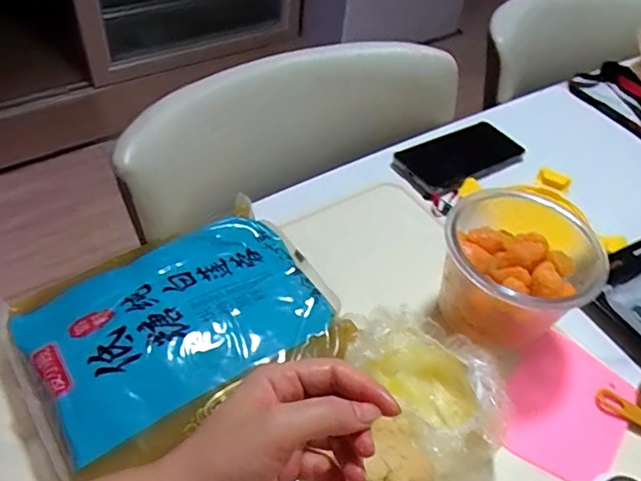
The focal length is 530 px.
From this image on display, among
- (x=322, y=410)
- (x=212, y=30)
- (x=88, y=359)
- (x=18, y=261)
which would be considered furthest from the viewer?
(x=212, y=30)

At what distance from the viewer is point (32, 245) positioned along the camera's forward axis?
58.25 inches

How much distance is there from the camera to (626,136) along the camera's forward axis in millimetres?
818

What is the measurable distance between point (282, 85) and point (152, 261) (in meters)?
0.317

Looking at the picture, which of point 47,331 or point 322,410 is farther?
point 47,331

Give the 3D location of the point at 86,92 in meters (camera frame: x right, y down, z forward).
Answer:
(-0.849, -0.537, 1.932)

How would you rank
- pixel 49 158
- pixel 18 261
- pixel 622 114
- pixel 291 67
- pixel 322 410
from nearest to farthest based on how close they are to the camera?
pixel 322 410, pixel 291 67, pixel 622 114, pixel 18 261, pixel 49 158

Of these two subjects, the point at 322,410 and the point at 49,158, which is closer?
the point at 322,410

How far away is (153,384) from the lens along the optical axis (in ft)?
1.212

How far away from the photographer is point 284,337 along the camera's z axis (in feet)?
1.351

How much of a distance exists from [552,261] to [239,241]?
0.267 meters

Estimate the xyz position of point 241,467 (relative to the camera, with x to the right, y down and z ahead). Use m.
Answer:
(-0.038, 0.109, 0.257)

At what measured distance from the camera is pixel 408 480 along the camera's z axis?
33.7 cm

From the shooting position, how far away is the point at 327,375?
31.1 cm

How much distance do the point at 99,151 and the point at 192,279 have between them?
143.7 cm

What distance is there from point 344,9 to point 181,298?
6.351 ft

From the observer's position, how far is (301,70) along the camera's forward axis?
2.180ft

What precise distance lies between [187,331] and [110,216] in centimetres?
135.9

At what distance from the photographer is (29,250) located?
1.460 metres

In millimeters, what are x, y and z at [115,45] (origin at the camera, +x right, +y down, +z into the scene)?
(-688, -654, 1783)

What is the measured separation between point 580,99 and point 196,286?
2.247 ft

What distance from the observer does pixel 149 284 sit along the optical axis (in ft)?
1.393

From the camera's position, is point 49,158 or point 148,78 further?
point 148,78
